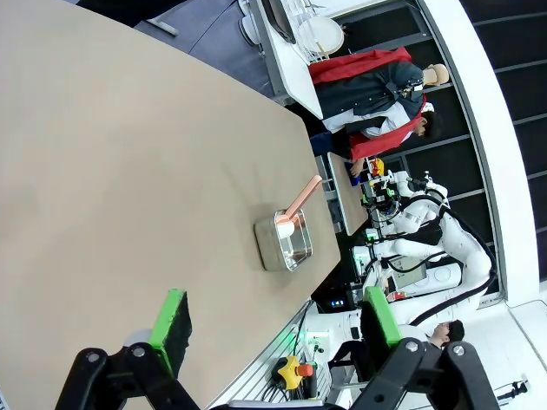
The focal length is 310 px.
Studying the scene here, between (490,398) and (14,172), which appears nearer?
(490,398)

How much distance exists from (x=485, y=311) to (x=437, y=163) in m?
2.324

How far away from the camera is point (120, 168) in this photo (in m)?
0.365

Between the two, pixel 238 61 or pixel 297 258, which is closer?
pixel 297 258

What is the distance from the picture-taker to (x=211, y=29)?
252.2 centimetres

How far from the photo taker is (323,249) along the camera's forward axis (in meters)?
1.048

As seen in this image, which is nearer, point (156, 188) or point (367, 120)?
point (156, 188)

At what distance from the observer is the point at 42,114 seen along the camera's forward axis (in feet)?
0.883

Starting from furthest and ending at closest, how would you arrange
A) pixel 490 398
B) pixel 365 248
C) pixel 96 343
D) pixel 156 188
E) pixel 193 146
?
pixel 365 248
pixel 193 146
pixel 156 188
pixel 96 343
pixel 490 398

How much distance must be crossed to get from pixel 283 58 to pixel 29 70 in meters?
1.198

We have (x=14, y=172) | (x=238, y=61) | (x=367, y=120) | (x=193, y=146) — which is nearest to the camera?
(x=14, y=172)

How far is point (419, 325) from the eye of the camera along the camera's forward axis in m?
0.859

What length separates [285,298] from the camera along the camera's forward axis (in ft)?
2.270

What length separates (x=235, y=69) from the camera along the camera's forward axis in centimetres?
275.9

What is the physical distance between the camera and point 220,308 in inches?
18.85

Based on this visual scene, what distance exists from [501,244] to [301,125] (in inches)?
162.66

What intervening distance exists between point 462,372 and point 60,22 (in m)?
0.501

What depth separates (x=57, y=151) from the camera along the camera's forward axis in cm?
28.2

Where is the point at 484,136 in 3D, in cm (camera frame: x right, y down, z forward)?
(298.8, -97.7, 369.1)

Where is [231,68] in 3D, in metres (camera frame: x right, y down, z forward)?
(-0.382, -1.242, 2.676)

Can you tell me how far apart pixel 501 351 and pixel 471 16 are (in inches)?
182.66

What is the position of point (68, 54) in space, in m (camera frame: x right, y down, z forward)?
(-0.260, -0.193, 0.307)

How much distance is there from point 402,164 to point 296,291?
14.099 feet
